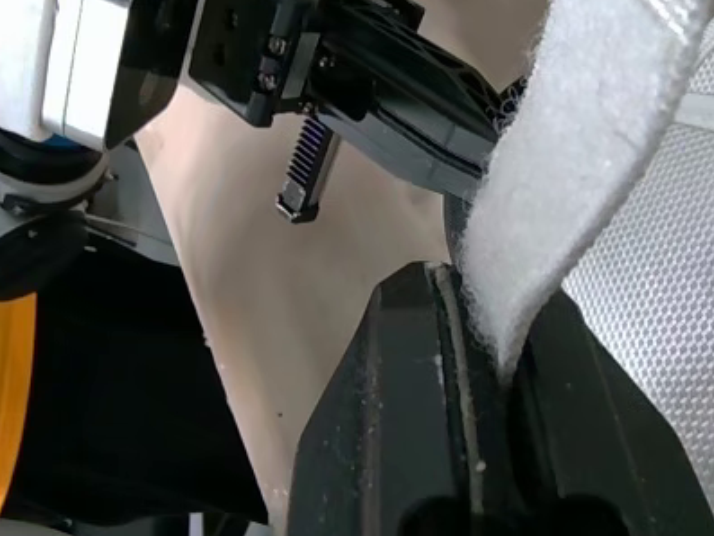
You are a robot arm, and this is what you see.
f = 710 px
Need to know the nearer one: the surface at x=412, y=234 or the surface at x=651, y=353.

The surface at x=651, y=353

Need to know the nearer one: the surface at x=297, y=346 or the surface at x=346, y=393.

The surface at x=346, y=393

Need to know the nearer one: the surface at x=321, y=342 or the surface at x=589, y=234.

The surface at x=589, y=234

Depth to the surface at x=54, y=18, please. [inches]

5.7 inches

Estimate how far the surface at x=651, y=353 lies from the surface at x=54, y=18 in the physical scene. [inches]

5.3 inches

